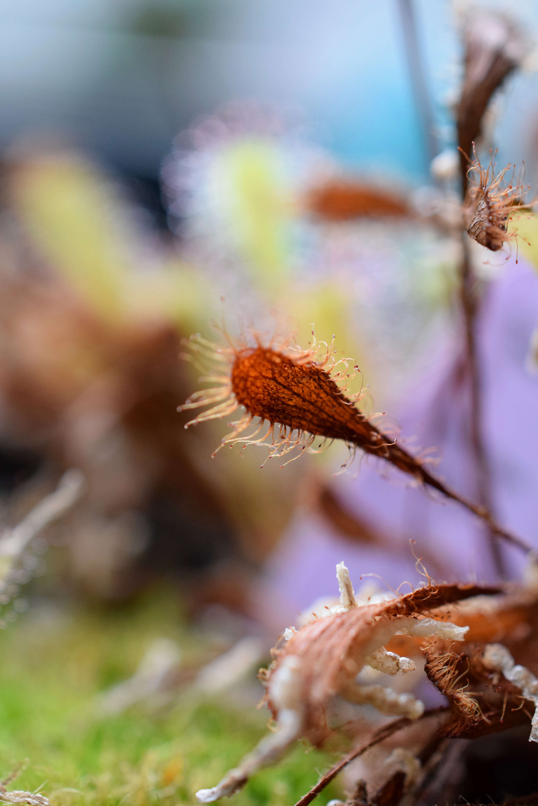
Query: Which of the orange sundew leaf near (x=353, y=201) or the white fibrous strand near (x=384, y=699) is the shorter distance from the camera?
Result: the white fibrous strand
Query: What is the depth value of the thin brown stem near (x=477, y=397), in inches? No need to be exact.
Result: Roughly 3 inches.
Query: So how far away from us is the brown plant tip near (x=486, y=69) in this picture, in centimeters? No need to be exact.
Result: About 6 centimeters from the camera.
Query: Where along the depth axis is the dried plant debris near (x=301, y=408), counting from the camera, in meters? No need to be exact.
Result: Roughly 0.05 meters.
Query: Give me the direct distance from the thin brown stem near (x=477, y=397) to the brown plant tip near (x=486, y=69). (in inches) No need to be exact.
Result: Around 1 inch, point to point.
